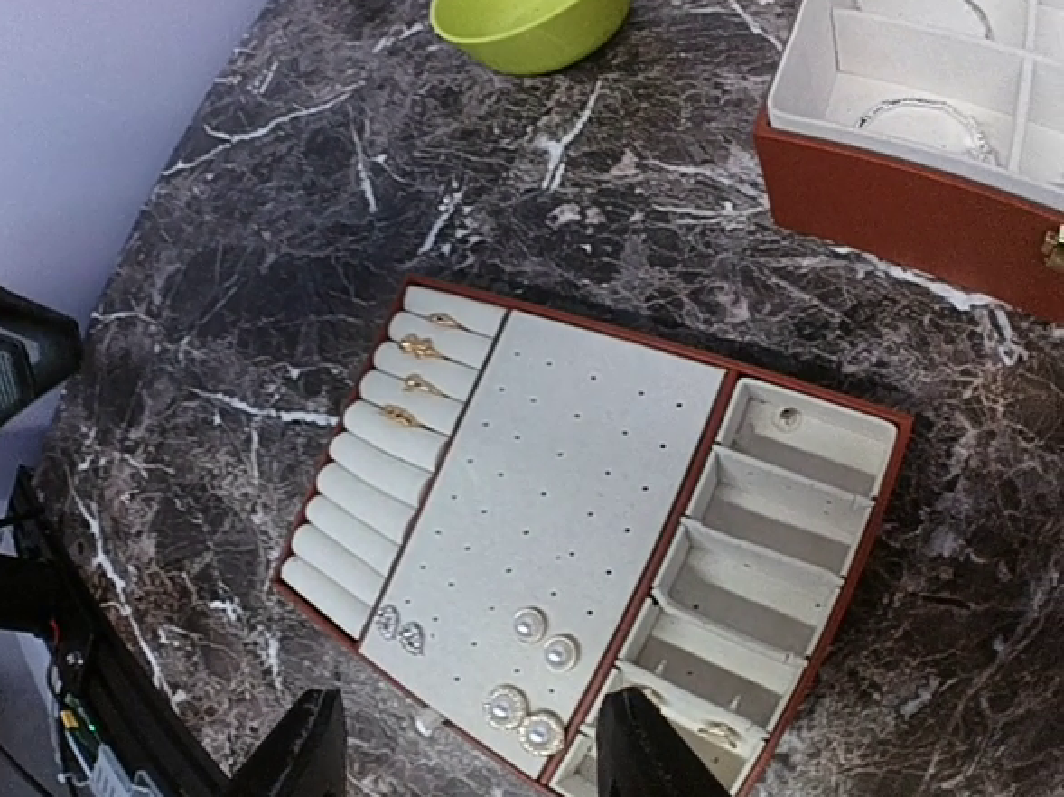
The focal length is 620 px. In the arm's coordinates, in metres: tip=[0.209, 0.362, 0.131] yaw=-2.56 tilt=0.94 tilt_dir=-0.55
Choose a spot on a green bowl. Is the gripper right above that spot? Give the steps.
Green bowl: pixel (544, 24)
Going straight down, the gripper lands at: (648, 670)
Gap right in the picture ~ -0.001 m
Gap up in the picture ~ 0.263 m
Picture right, in the arm's axes = (cos(yaw), sin(yaw)) = (cos(-2.56), sin(-2.56)) = (-0.836, -0.549)
Picture up, in the arm's axes = (-sin(yaw), cos(yaw)) = (0.549, -0.836)
Move = gap right * picture right + gap up * picture up = -0.001 * (-0.836, -0.549) + 0.263 * (0.549, -0.836) = (0.145, -0.219) m
Goal = tip + move = (0.209, 0.362) + (0.145, -0.219) = (0.354, 0.143) m
Length of the move = sqrt(0.145**2 + (-0.219)**2) = 0.263 m
Lined up (within 0.02 m)? 0.263 >= 0.02, so no
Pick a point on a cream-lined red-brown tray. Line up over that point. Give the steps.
Cream-lined red-brown tray: pixel (564, 510)
Going straight down, the gripper lands at: (648, 670)
Gap right in the picture ~ -0.022 m
Gap up in the picture ~ 0.055 m
Picture right, in the arm's axes = (cos(yaw), sin(yaw)) = (cos(-2.56), sin(-2.56)) = (-0.836, -0.549)
Picture up, in the arm's axes = (-sin(yaw), cos(yaw)) = (0.549, -0.836)
Move = gap right * picture right + gap up * picture up = -0.022 * (-0.836, -0.549) + 0.055 * (0.549, -0.836) = (0.049, -0.034) m
Goal = tip + move = (0.209, 0.362) + (0.049, -0.034) = (0.258, 0.328) m
Length of the move = sqrt(0.049**2 + (-0.034)**2) = 0.060 m
Already lined up (within 0.02 m)? 0.060 >= 0.02, so no
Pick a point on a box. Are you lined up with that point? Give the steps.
Box: pixel (969, 94)
Going straight down, the gripper lands at: (648, 670)
Gap right in the picture ~ 0.166 m
Gap up in the picture ~ 0.187 m
Picture right, in the arm's axes = (cos(yaw), sin(yaw)) = (cos(-2.56), sin(-2.56)) = (-0.836, -0.549)
Picture up, in the arm's axes = (-sin(yaw), cos(yaw)) = (0.549, -0.836)
Move = gap right * picture right + gap up * picture up = 0.166 * (-0.836, -0.549) + 0.187 * (0.549, -0.836) = (-0.036, -0.247) m
Goal = tip + move = (0.209, 0.362) + (-0.036, -0.247) = (0.173, 0.115) m
Length of the move = sqrt((-0.036)**2 + (-0.247)**2) = 0.250 m
Lined up (within 0.02 m)? 0.250 >= 0.02, so no
